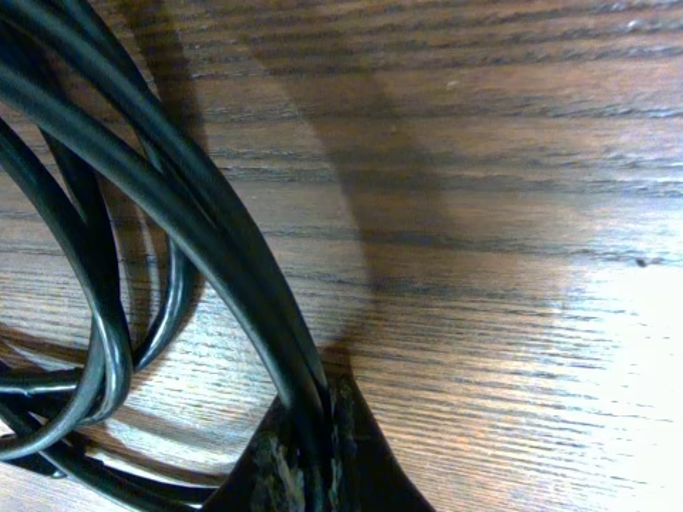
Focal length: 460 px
<question>please estimate depth for the spot at pixel (128, 46)</question>
<answer>Around 0.079 m</answer>
<question>How far away from the viewer does the spot at pixel (316, 427) sit?</question>
<answer>Around 0.078 m</answer>
<question>Depth of the spot at pixel (562, 27) from the viewer?</question>
<answer>Around 0.062 m</answer>
<question>What's the distance from my viewpoint to the spot at pixel (416, 353)?</question>
<answer>Around 0.089 m</answer>
<question>What's the z-distance of the spot at pixel (554, 167) from the camera?</question>
<answer>Around 0.069 m</answer>
